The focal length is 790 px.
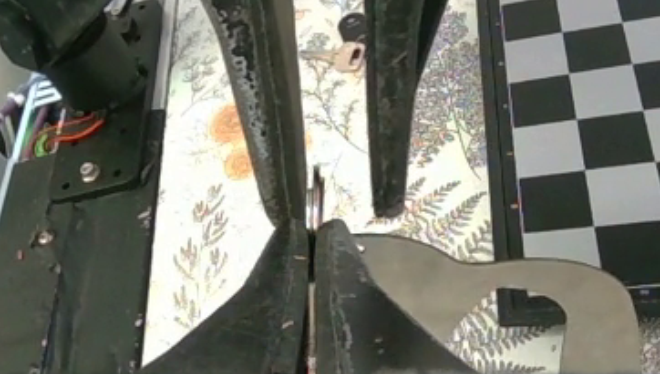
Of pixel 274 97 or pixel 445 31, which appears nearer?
pixel 274 97

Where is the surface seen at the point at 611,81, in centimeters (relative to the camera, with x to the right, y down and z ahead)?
(16.2, -6.1, 45.3)

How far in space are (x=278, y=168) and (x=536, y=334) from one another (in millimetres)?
287

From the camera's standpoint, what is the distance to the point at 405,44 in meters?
0.14

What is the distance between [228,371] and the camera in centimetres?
7.8

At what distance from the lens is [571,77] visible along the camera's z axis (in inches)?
18.25

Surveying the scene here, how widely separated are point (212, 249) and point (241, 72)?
1.186 feet

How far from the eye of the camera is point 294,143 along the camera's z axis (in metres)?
0.15

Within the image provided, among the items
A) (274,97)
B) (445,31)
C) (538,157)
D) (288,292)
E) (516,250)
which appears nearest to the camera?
(288,292)

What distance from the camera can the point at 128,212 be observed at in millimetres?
532

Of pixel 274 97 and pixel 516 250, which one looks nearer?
pixel 274 97

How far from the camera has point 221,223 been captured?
1.654 ft

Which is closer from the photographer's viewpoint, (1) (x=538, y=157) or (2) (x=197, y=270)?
(1) (x=538, y=157)

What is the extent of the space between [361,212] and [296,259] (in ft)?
1.18

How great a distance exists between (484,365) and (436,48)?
0.23m

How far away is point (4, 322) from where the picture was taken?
502 mm

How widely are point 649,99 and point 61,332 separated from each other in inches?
14.68

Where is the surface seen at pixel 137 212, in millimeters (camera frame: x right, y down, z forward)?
(-129, 17, 529)

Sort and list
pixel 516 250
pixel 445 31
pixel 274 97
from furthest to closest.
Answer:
pixel 445 31 → pixel 516 250 → pixel 274 97

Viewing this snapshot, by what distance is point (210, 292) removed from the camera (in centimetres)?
47.4

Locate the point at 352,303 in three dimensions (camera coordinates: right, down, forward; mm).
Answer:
(3, 14, 99)

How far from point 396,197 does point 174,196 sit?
0.39 metres

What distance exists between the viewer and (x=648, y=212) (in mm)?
400
